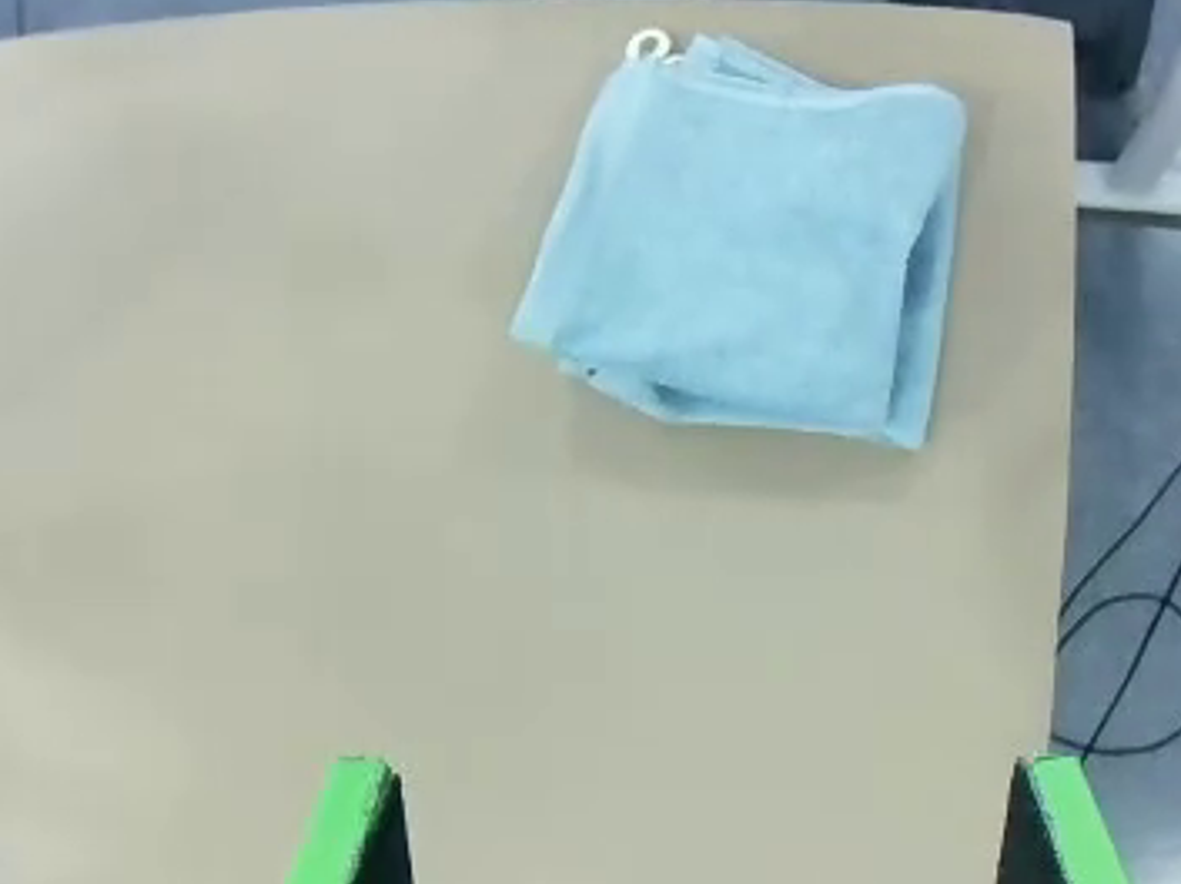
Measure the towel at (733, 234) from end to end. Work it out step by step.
Actual size ≈ 19.2 cm
Edges: (556, 209), (950, 266)
Size in pixels = √((950 - 556)² + (266 - 209)²) = 398 px
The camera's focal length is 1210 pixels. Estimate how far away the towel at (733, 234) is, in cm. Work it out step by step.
Depth = focal length · actual size / size in pixels = 1210 · 19.2 / 398 = 58.4 cm
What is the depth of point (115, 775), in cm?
61.8
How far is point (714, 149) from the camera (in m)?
0.591
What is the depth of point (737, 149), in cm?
58.9
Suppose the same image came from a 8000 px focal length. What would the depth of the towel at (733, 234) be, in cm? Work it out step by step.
Depth = focal length · actual size / size in pixels = 8000 · 19.2 / 398 = 385.9 cm
